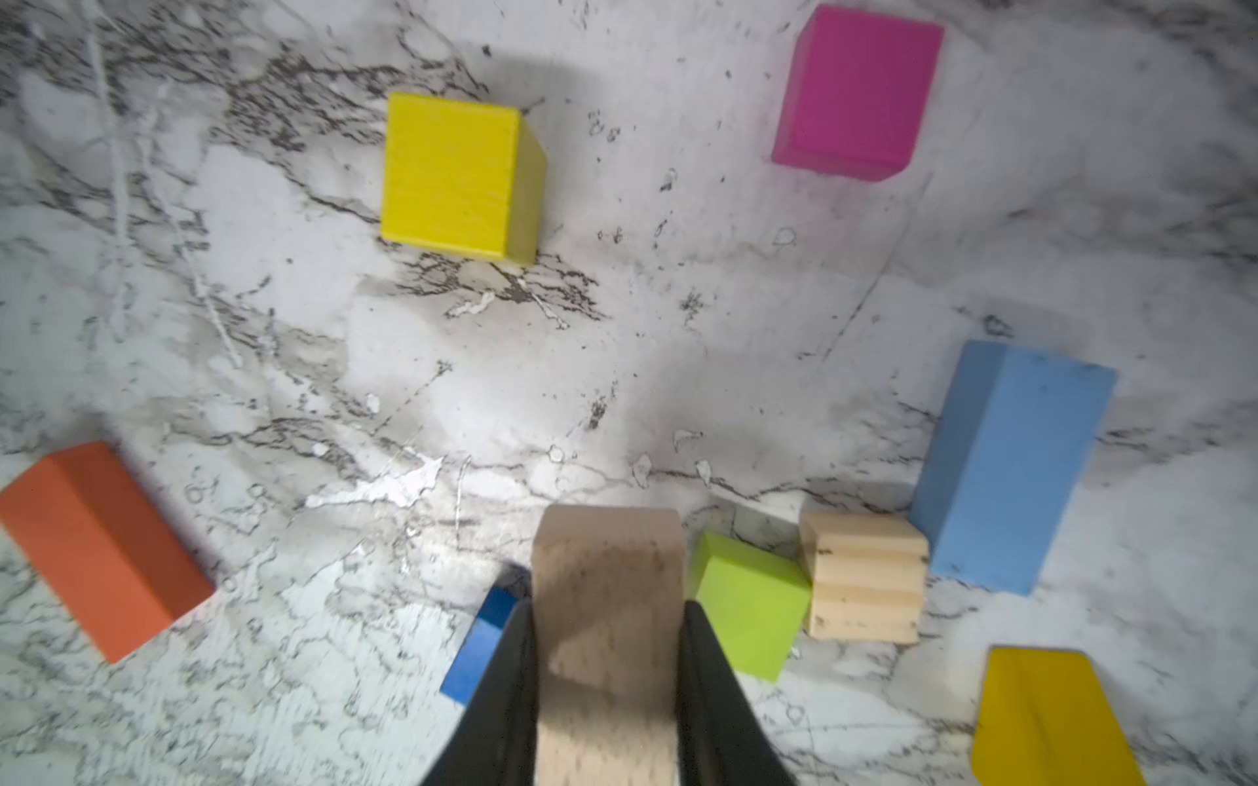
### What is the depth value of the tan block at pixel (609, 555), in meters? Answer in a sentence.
That's 0.083 metres.

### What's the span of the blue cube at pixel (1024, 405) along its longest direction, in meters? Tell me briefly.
Around 0.060 metres long.

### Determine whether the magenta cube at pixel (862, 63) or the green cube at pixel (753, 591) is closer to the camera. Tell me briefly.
The magenta cube, I think.

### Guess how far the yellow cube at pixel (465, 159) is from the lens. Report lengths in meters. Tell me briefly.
Approximately 0.097 metres.

